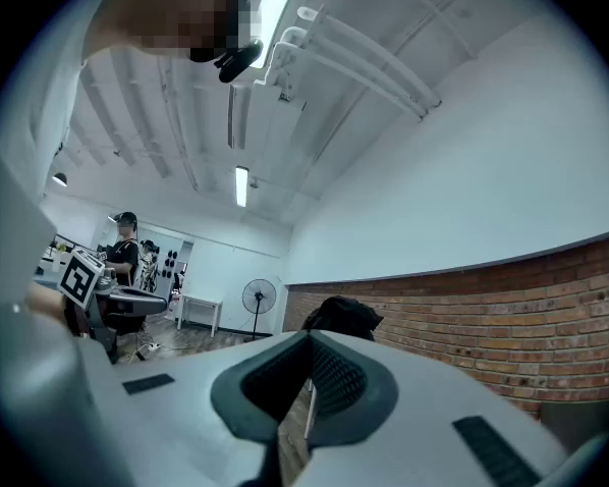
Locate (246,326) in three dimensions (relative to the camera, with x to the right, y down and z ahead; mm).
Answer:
(-1368, 1921, 3226)

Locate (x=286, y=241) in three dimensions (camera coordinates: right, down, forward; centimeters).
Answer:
(-47.1, -4.0, 405.3)

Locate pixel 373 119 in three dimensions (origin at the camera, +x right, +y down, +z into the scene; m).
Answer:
(0.743, -1.400, 1.384)

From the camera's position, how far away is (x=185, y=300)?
2.793m

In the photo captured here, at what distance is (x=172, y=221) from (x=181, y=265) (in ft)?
6.377

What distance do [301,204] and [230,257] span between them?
6.756ft

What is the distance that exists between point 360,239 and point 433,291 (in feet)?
2.757

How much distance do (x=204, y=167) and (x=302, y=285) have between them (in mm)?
3223

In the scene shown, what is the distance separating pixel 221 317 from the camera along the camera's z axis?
3.078m

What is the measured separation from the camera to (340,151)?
1.883 m

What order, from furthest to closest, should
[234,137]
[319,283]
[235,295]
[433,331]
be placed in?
[235,295]
[319,283]
[234,137]
[433,331]

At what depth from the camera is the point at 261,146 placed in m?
1.644

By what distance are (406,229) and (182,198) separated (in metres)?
4.632

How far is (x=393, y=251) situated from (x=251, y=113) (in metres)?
1.841

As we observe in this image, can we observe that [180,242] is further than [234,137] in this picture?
Yes

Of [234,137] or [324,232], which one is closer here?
[234,137]

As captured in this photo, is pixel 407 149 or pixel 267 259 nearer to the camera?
pixel 407 149

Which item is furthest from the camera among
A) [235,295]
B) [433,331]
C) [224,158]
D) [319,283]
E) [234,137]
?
[235,295]

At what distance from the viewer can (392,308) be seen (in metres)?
1.030

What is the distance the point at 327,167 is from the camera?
2.195m

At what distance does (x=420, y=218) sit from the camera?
3.012 ft

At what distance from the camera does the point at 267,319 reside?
341.4 centimetres

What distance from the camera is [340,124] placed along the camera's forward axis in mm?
1541
